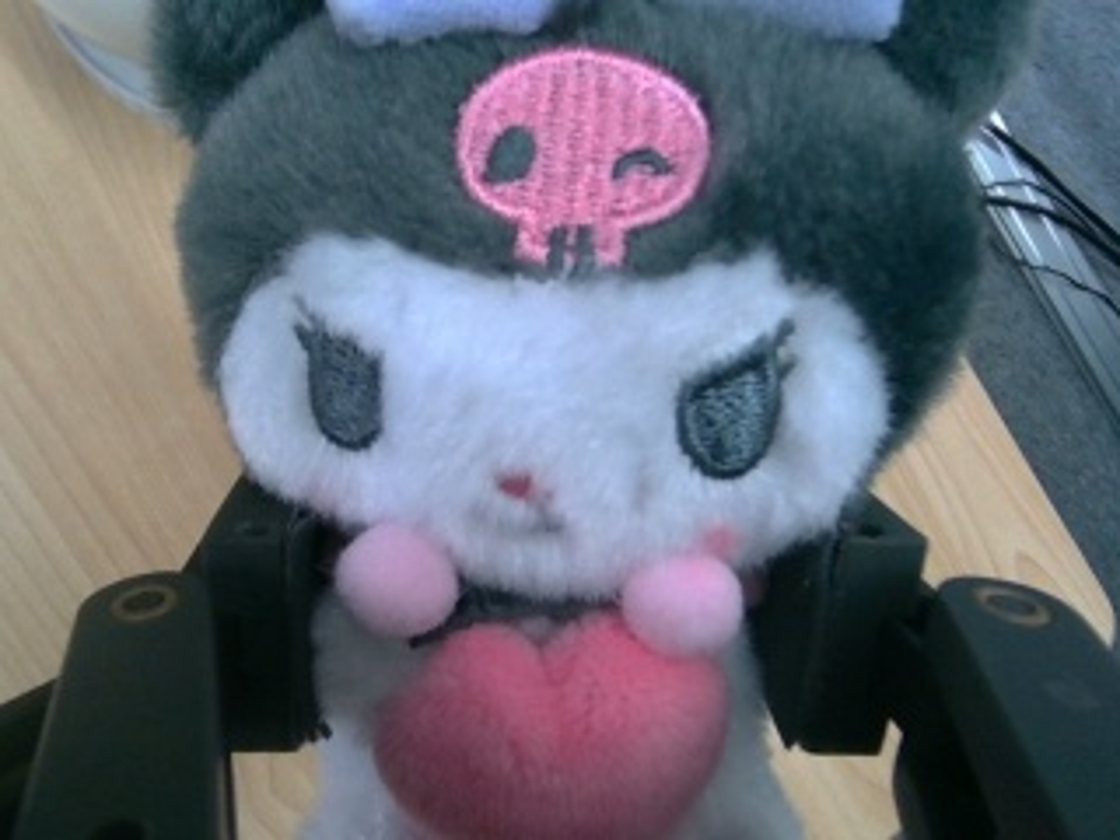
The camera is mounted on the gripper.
depth at the plush toy located at column 579, row 229:
6.4 cm
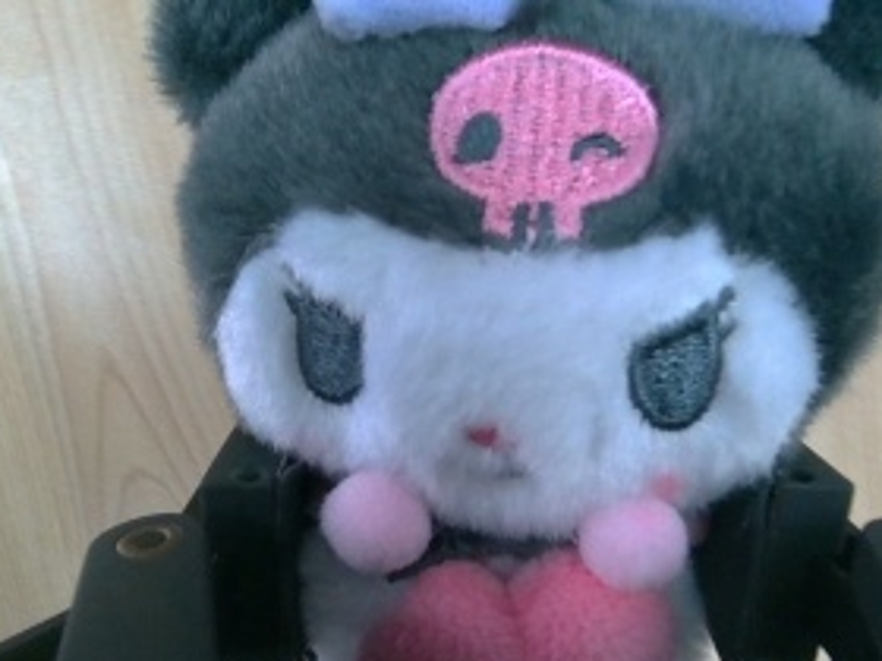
depth at the pink skull emblem located at column 546, row 118:
6.1 cm
